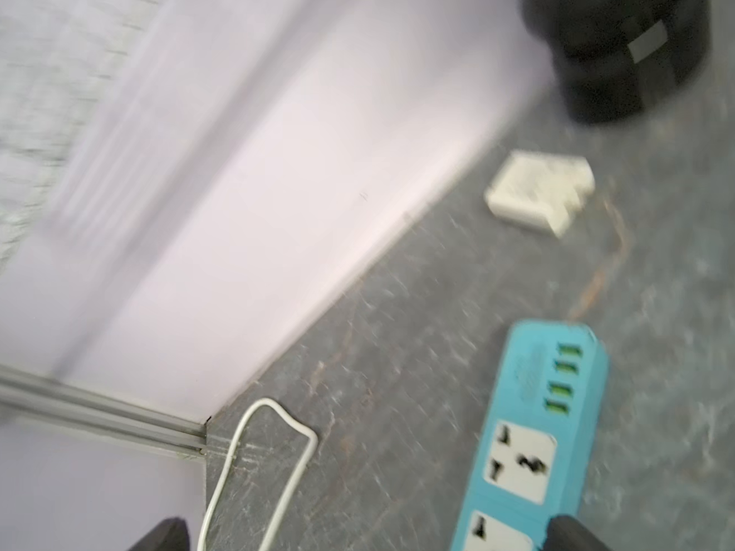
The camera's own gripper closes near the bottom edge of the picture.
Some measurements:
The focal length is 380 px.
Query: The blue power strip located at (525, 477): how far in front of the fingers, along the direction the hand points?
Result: About 3.4 in
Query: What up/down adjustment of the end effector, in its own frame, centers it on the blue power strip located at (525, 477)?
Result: Down 2.9 in
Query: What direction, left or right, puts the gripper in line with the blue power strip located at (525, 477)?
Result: Right
